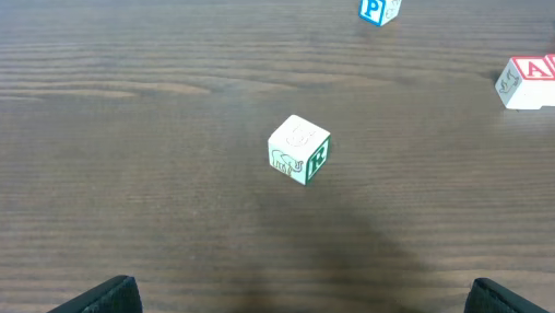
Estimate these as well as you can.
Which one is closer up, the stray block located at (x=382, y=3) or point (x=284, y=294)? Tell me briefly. Depth-wise, of the stray block located at (x=382, y=3) and point (x=284, y=294), the nearer is point (x=284, y=294).
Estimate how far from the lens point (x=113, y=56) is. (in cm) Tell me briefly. The estimated depth of point (x=113, y=56) from the camera is 33.5 cm.
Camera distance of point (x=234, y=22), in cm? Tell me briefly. Seen from the camera, point (x=234, y=22) lies at a depth of 36.7 cm.
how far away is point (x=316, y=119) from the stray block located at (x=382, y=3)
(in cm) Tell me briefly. Going straight from the stray block located at (x=382, y=3) to point (x=316, y=119) covers 15.3 cm.
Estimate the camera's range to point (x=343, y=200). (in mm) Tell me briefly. The distance from the camera to point (x=343, y=200) is 233 mm.
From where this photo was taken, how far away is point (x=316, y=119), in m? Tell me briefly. Point (x=316, y=119) sits 0.279 m from the camera.
